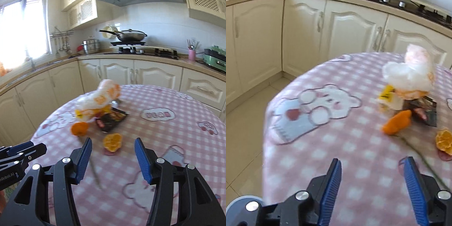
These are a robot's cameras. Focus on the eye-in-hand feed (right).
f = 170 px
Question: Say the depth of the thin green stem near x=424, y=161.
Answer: 0.181 metres

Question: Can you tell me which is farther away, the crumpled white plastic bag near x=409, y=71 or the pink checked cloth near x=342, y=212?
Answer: the crumpled white plastic bag

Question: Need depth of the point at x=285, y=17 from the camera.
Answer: 1.138 metres

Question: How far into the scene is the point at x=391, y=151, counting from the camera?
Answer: 0.188 metres

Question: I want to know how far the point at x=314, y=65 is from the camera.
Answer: 1.241 metres

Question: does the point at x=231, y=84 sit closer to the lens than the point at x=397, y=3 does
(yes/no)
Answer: no

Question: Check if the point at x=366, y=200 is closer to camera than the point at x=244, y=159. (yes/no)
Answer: yes

